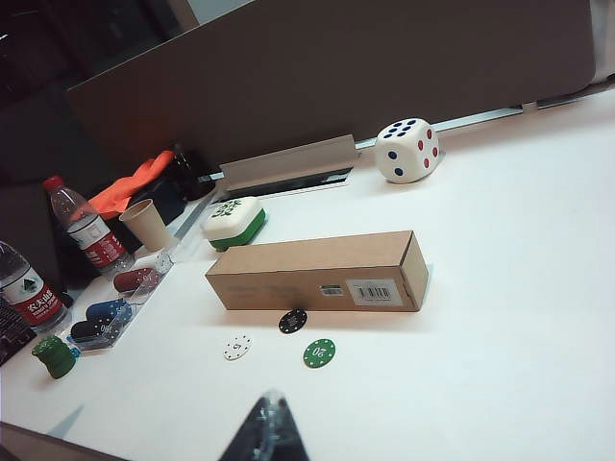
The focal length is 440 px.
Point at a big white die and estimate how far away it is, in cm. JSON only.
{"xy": [407, 150], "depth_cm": 69.2}
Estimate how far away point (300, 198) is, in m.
0.86
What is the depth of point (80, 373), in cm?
66.3
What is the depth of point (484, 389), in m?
0.38
